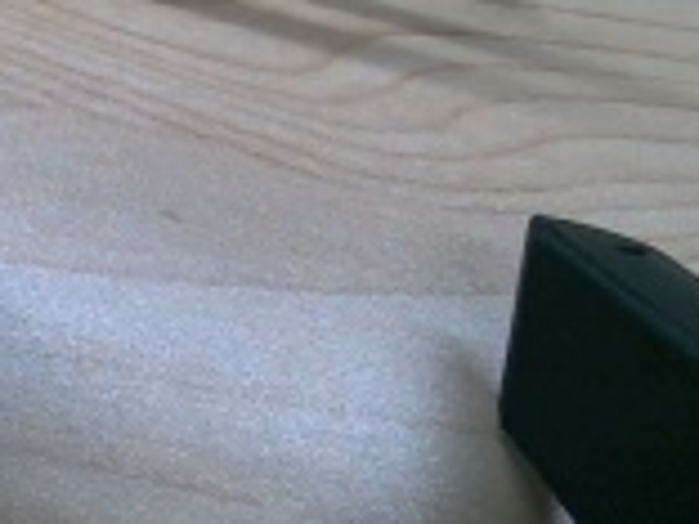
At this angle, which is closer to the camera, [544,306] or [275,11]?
[544,306]

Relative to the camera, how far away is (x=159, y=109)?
122 millimetres

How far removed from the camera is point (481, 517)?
0.349 feet

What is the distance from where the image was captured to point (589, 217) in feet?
0.415

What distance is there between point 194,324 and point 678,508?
0.053 metres

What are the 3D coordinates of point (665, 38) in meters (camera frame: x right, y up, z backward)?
(0.041, 0.030, -0.142)

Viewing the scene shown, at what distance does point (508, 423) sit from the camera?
0.366 feet

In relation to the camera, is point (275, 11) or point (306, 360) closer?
point (306, 360)

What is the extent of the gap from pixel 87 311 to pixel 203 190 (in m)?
0.021

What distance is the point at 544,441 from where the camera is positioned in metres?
0.100

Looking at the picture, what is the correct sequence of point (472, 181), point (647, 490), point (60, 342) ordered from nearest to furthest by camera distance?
point (647, 490) < point (60, 342) < point (472, 181)

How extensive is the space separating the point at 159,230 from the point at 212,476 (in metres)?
0.030

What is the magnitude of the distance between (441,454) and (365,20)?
0.060 metres

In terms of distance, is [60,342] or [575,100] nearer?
[60,342]

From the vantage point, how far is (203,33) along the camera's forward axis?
129mm

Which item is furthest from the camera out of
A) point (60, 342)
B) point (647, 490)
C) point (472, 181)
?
point (472, 181)

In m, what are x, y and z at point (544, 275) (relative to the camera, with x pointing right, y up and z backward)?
(0.017, -0.001, -0.093)

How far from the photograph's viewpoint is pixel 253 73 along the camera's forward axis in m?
0.127

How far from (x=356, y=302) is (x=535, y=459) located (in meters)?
0.025

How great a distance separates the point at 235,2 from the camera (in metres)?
0.132

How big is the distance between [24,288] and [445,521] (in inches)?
2.05

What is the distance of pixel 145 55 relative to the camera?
125 mm

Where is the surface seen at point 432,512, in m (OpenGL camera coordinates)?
(0.008, -0.026, -0.105)
